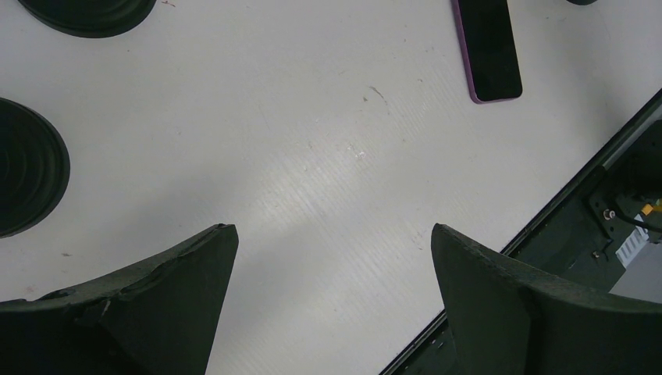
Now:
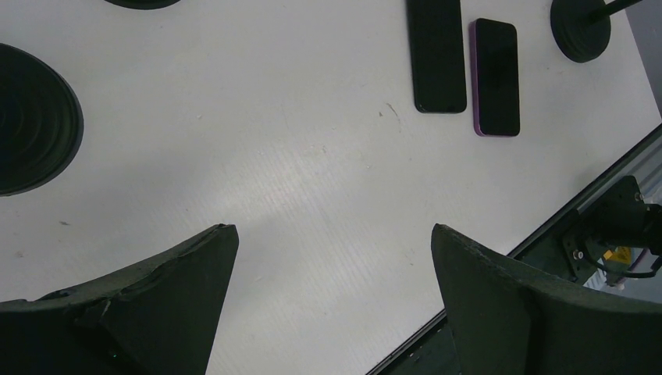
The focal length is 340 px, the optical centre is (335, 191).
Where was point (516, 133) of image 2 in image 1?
[518, 94]
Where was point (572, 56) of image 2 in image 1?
[574, 0]
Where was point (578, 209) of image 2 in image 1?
[604, 165]
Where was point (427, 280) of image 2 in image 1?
hidden
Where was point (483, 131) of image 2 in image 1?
[481, 98]
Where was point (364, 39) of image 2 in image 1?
[336, 24]
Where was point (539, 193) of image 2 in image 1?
[555, 154]
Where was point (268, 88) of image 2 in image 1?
[243, 92]
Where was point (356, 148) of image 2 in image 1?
[343, 137]
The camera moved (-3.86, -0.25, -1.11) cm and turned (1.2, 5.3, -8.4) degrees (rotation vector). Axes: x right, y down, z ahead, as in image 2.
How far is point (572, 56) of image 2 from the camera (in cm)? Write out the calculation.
Match in image 1: (574, 0)
Lens distortion: small
Corrected for the turn = (574, 0) rotated by (-1.2, -5.3, 8.4) degrees = (550, 52)
Parallax in x = 550 - 572 = -22 px
Pixels from centre = 550 - 335 = 215 px
Depth = (focal length * move right - pixels from centre * move ahead) / parallax = (340 * (-3.86) - 215 * (-1.11)) / (-22) = (-1312.4 - (-238.65)) / (-22) = -1073.75 / (-22) = 48.8 cm
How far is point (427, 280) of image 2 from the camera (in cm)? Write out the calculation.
Match in image 1: hidden, so can't triangulate
Depth by eye ~ 38.9 cm
